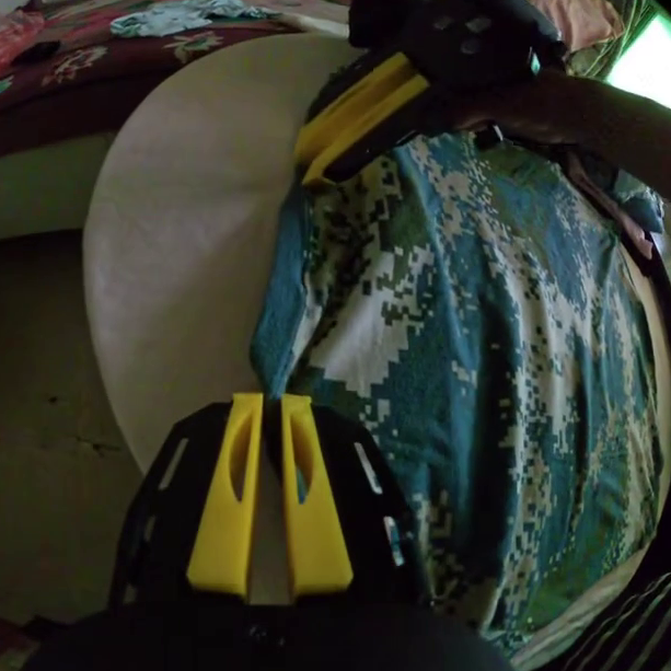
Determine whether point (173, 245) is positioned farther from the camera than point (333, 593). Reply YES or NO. YES
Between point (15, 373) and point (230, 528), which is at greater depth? It's point (15, 373).
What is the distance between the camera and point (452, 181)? It's 320 mm away.
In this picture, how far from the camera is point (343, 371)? 201 mm from the camera.
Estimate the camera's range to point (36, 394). 697 mm, roughly.
